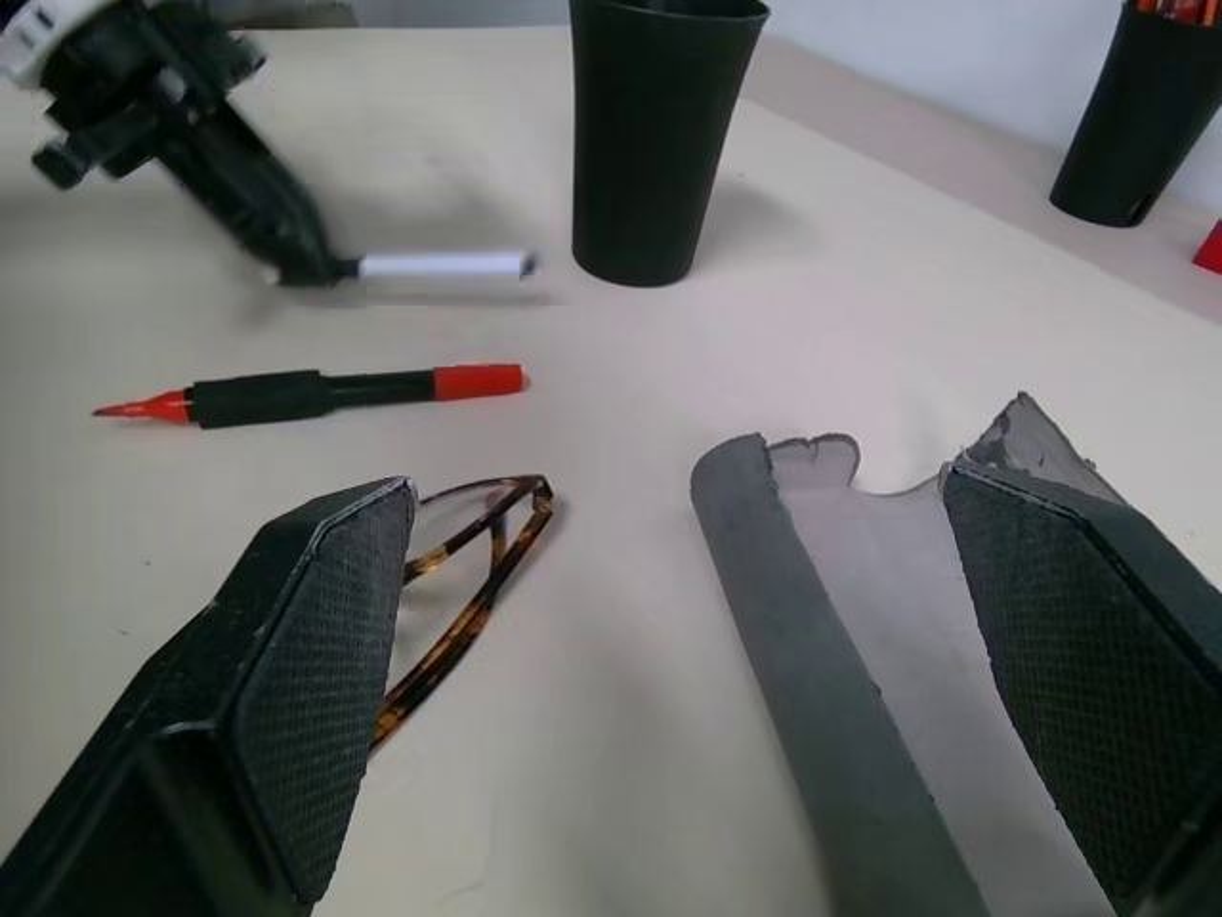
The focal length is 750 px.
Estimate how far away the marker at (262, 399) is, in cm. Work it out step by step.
Real size ≈ 14.3 cm
Endpoints: (94, 416), (522, 373)
Size in the image = √((522 − 94)² + (416 − 373)²) = 430 px
Distance from the camera = focal length × real size / size in the image = 750 × 14.3 / 430 = 24.9 cm
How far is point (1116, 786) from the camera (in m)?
0.066
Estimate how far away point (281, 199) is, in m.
0.289
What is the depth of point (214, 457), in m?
0.242
